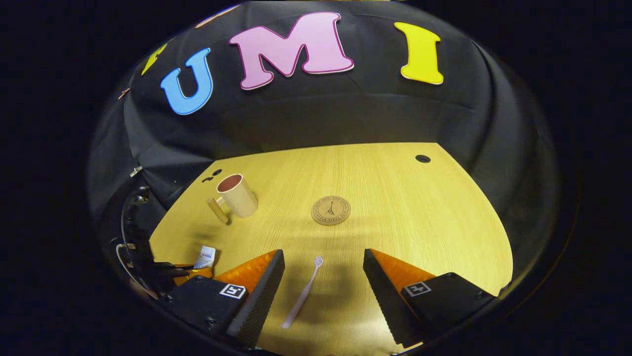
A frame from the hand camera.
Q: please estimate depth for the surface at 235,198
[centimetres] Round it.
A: Maybe 33 centimetres.
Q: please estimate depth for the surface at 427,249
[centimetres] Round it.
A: Maybe 22 centimetres.
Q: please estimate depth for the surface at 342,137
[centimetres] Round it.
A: Maybe 58 centimetres.
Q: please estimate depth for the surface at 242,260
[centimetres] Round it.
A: Maybe 26 centimetres.
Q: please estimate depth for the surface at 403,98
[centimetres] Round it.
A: Maybe 41 centimetres.
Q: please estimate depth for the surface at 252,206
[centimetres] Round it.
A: Maybe 37 centimetres.
